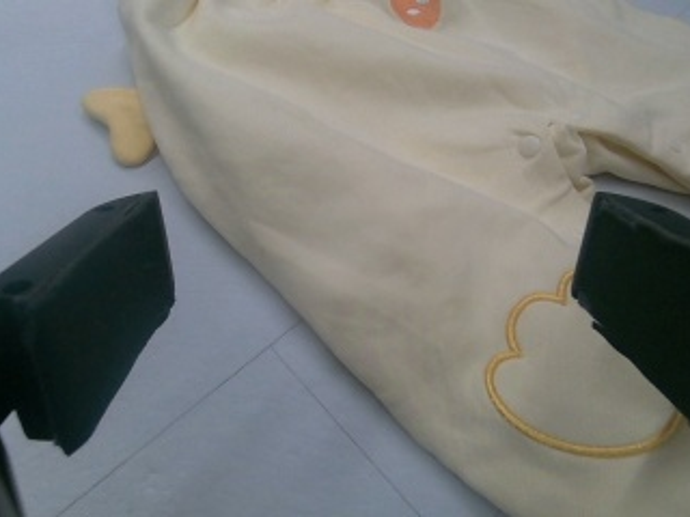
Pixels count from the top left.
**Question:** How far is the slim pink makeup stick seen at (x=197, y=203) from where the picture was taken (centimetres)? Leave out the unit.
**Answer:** No slim pink makeup stick visible.

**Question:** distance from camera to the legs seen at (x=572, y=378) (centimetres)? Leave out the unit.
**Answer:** 15.0

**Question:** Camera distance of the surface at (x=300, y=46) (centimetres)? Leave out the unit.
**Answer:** 21.2

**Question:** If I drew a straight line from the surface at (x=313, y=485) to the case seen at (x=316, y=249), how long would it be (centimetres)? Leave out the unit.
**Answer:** Not in this picture.

